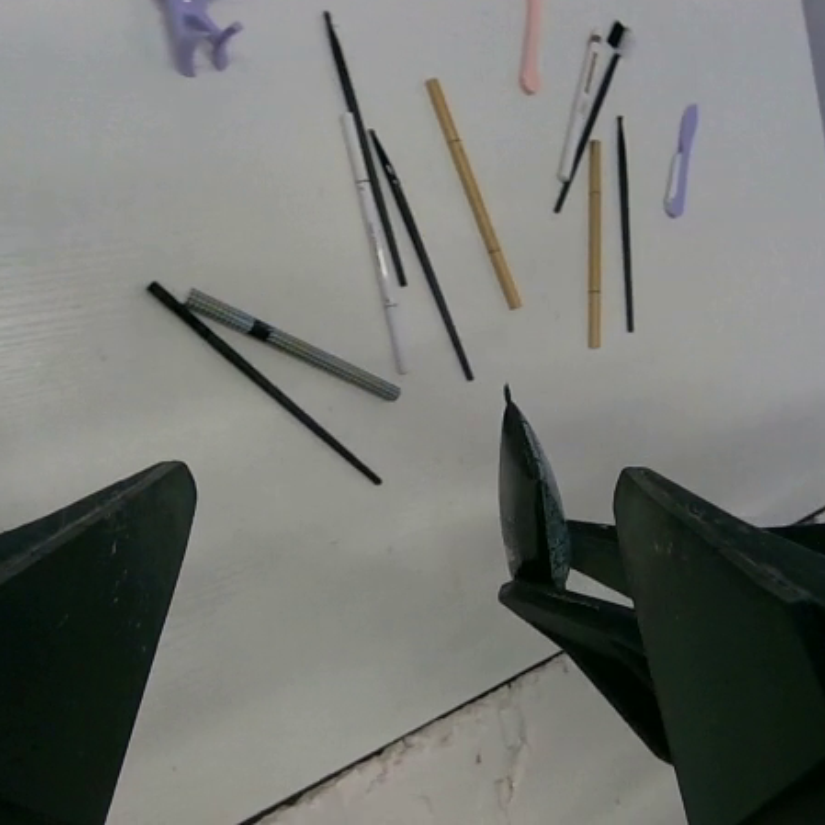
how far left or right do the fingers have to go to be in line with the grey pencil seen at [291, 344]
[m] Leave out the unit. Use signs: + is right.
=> -0.068
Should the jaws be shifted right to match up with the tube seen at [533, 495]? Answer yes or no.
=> Yes
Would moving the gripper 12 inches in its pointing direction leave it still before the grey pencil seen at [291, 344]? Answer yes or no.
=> No
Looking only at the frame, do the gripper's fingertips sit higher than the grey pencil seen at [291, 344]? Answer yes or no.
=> No
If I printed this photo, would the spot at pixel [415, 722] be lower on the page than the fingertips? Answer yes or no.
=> Yes
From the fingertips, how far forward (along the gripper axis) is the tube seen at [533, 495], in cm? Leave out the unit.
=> 2.7
